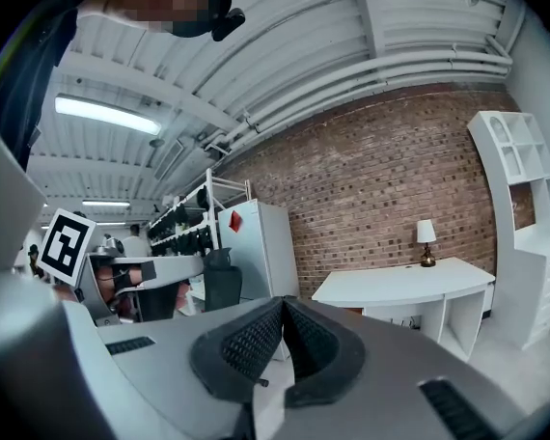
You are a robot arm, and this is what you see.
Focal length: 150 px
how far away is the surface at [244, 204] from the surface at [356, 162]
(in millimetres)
1156
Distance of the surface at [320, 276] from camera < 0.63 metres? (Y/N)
N
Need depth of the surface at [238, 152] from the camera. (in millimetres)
2144
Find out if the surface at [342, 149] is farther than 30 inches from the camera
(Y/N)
Y
